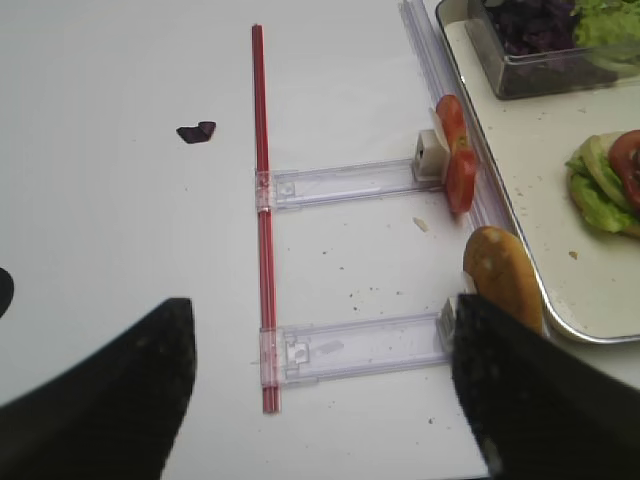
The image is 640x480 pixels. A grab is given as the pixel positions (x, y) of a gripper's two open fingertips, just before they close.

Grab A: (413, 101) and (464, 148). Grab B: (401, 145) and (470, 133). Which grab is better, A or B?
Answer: B

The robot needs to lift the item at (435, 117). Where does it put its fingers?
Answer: [[403, 159], [480, 157]]

